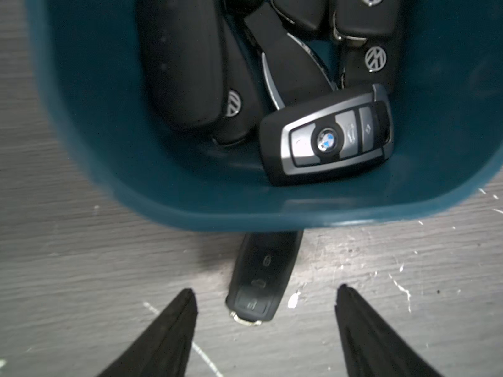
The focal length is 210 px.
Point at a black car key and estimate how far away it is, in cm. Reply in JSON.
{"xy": [265, 261], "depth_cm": 12.0}
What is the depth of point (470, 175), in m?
0.065
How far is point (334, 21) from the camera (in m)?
0.108
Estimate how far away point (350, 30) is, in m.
0.108
